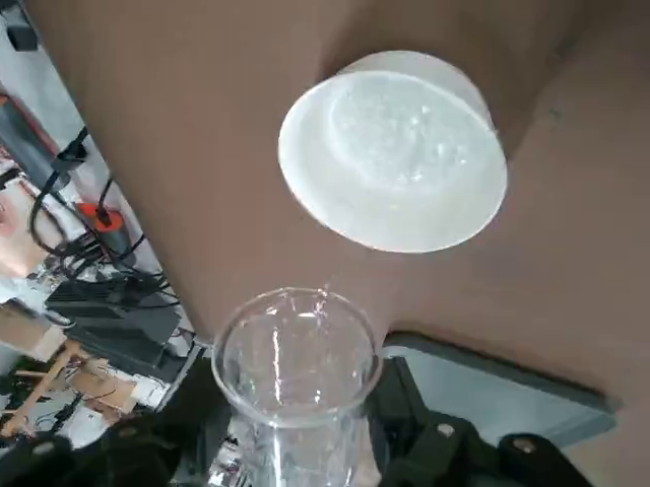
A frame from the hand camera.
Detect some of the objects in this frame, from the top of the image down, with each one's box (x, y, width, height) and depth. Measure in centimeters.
white plastic bowl: [278, 51, 229, 202], 22.7 cm
gray rectangular device: [383, 332, 233, 115], 45.5 cm

